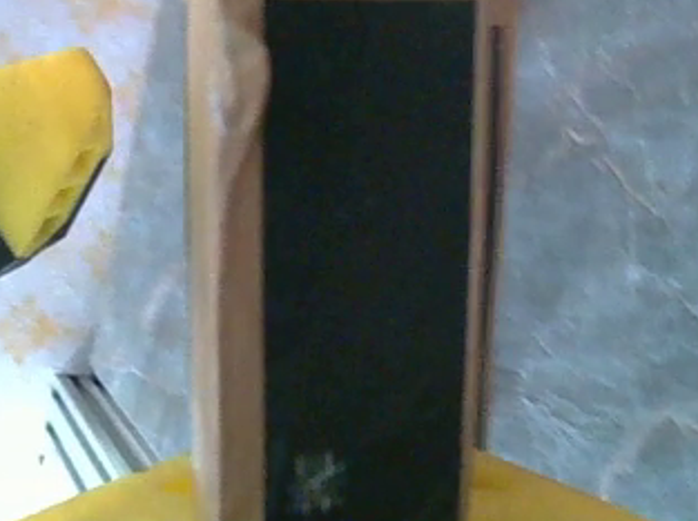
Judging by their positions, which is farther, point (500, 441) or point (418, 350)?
point (500, 441)

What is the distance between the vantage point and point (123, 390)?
63.2cm

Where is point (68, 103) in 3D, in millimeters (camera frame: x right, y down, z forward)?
(-77, -43, 234)

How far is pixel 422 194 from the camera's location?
0.158 ft

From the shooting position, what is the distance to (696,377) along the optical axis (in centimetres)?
24.9

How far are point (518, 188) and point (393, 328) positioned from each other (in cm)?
27.0

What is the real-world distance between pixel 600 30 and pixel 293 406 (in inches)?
10.36

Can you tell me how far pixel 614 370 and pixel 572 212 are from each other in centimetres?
5.3

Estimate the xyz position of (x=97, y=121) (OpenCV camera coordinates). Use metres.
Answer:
(-0.069, -0.038, 0.235)

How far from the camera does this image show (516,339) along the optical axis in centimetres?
30.9

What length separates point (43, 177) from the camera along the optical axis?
9.49 inches

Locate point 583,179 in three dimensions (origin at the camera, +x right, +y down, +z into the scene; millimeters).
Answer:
(77, -27, 287)

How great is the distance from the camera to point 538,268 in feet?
0.99

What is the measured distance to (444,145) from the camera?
0.05 meters

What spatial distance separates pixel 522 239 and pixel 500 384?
0.169 feet

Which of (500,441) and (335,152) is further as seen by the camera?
(500,441)

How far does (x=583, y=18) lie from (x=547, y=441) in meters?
0.14

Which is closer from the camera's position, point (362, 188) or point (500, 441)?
point (362, 188)

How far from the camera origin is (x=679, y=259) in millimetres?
255

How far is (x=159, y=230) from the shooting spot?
23.68 inches

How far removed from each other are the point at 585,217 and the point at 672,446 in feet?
0.24
